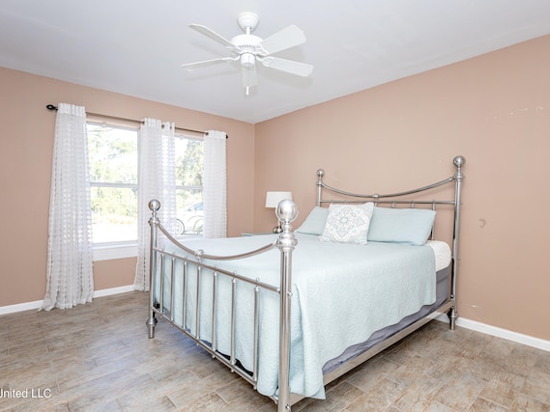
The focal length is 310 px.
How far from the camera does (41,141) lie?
3.21 metres

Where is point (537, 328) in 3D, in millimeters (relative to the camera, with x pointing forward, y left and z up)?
(2363, -2035, -951)

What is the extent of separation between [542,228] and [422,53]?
1709 mm

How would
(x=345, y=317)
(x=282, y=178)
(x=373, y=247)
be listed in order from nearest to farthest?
(x=345, y=317), (x=373, y=247), (x=282, y=178)

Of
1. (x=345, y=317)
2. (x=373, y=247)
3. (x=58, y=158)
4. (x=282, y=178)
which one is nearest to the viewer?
(x=345, y=317)

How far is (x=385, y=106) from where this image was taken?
3.33 m

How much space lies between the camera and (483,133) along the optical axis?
263 centimetres

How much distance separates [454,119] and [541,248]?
128cm

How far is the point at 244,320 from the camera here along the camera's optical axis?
168 cm

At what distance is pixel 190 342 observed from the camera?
8.03 ft

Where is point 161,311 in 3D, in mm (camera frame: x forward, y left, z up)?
(2479, 912, -851)

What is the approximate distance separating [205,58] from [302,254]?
2.02 meters

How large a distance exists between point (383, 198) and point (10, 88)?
3958 mm

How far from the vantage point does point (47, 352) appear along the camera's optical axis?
7.42ft

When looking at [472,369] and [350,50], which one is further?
[350,50]

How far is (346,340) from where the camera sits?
65.0 inches

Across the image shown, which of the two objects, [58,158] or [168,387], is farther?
[58,158]

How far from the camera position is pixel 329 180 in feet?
12.8

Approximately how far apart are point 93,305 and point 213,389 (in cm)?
215

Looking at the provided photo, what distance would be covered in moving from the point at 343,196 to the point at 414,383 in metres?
2.21

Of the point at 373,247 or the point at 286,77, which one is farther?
the point at 286,77

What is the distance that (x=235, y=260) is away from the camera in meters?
1.78

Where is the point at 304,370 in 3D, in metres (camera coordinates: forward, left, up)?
(1.39, -0.14, -0.75)
